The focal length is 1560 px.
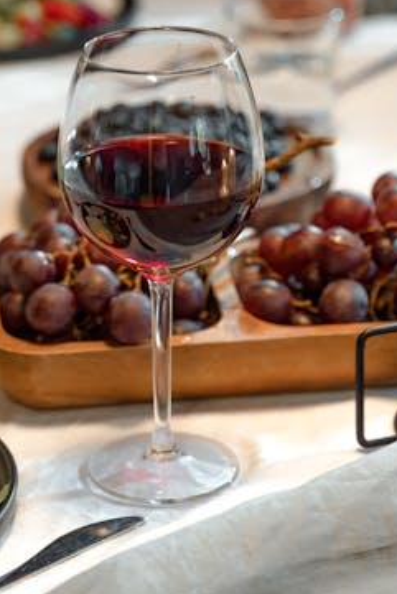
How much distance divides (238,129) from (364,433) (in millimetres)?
238

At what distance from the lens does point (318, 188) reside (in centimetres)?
123

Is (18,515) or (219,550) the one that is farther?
(18,515)

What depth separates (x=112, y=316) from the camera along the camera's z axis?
1.01 metres

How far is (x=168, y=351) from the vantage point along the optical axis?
918 mm

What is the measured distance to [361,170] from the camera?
4.80ft

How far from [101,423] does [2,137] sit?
59 centimetres

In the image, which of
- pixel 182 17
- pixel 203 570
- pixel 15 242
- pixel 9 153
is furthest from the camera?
pixel 182 17

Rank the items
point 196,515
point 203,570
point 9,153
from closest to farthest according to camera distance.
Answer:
point 203,570, point 196,515, point 9,153

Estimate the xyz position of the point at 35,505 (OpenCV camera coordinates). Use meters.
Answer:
(-0.10, 0.12, 0.93)

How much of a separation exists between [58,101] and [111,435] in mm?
704

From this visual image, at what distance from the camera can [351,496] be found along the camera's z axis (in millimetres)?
816

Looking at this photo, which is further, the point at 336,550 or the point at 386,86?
the point at 386,86

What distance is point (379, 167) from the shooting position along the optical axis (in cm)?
147

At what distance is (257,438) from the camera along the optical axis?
39.7 inches

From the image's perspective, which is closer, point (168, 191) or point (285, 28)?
point (168, 191)

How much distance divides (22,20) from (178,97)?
956 mm

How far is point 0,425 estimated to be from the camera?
1.03 metres

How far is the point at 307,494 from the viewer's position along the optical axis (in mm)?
813

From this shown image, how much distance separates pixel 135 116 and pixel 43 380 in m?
0.22

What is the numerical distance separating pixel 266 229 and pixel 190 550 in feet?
1.52

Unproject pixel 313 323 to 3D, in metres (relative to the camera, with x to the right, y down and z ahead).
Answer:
(0.08, 0.02, 1.06)

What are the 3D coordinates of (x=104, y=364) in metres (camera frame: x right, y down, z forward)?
(-0.06, 0.04, 1.02)
